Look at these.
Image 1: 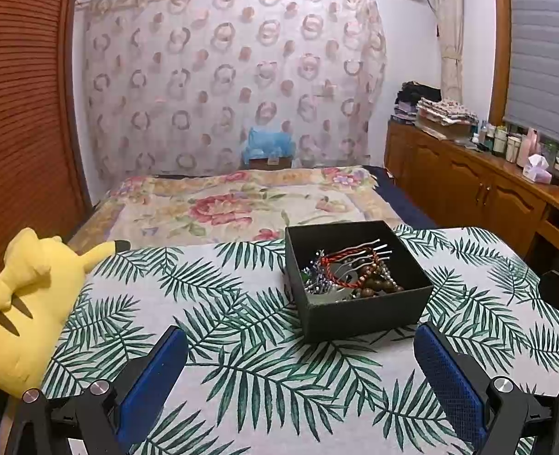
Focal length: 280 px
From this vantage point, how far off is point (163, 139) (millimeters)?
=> around 1935mm
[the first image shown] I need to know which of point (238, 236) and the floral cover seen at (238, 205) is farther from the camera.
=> the floral cover seen at (238, 205)
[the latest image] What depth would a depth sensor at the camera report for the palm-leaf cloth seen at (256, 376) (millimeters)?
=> around 225mm
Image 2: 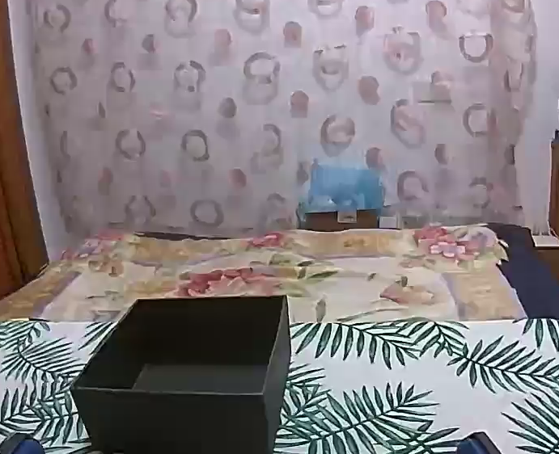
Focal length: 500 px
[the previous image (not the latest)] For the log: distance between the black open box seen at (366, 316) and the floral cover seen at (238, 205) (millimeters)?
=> around 978mm
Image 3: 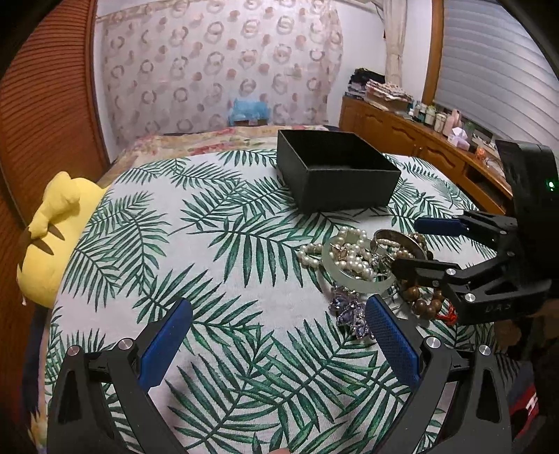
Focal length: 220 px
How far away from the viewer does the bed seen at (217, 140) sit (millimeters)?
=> around 1157mm
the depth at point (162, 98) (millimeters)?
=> around 1450mm
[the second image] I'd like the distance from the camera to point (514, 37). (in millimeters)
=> around 1916mm
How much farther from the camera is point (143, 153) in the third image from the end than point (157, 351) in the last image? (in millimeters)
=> 1884mm
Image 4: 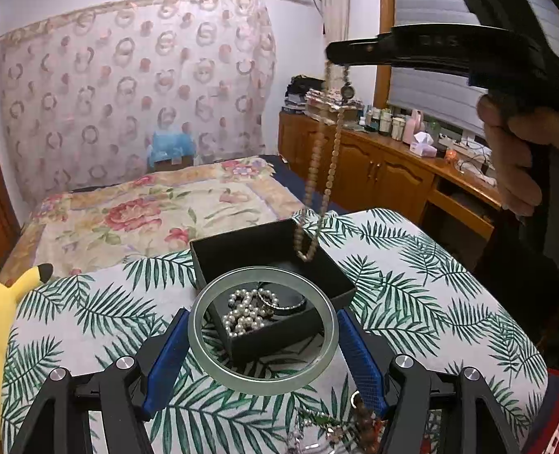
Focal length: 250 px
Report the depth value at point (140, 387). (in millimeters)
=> around 59mm
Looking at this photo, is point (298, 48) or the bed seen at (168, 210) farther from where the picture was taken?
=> point (298, 48)
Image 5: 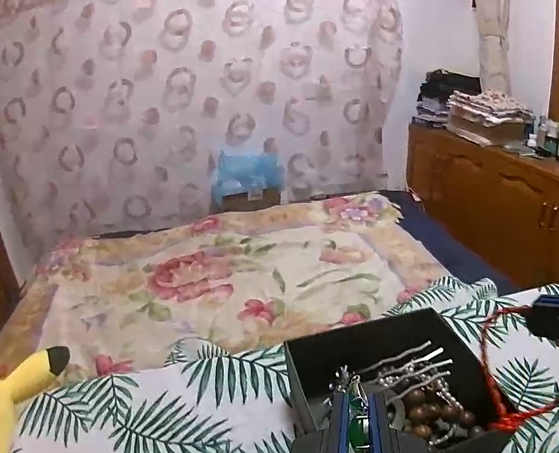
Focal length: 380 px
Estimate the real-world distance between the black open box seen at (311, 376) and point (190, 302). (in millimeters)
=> around 727mm
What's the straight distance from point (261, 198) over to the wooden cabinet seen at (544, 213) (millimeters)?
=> around 1324mm
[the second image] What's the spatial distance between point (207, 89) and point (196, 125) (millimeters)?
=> around 175mm
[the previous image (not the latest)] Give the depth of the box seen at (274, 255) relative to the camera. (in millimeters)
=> around 319mm
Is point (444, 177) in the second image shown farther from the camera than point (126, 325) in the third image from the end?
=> yes
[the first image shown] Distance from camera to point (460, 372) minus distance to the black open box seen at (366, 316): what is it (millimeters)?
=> around -177mm
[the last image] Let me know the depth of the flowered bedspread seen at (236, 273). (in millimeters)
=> around 1071mm
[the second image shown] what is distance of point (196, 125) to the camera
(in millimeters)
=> around 2212mm
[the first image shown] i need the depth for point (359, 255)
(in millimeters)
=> around 307mm
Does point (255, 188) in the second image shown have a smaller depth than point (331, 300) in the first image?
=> no
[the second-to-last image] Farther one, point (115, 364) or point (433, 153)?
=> point (433, 153)
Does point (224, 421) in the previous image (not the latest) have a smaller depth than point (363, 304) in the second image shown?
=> yes
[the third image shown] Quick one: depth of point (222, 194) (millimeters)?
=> around 258mm
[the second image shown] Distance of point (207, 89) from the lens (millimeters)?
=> around 2163mm
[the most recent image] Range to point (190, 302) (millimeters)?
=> around 954mm
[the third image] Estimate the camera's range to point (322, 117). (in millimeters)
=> around 1965mm
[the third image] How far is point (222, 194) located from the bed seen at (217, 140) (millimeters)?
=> around 1087mm
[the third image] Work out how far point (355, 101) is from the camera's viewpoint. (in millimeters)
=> around 1716mm
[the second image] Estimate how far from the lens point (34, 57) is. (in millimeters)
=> around 2177mm
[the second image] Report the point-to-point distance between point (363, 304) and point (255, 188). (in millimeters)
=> around 1234mm
